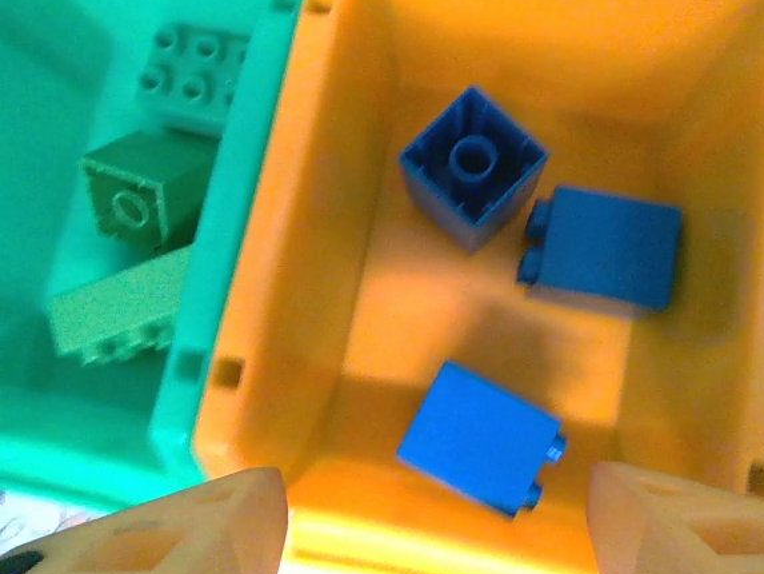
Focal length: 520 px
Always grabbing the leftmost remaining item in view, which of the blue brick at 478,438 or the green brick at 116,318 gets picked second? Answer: The blue brick.
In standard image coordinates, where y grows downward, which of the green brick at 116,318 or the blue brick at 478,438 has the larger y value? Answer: The blue brick.
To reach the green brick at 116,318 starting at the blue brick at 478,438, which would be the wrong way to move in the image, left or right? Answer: Right.
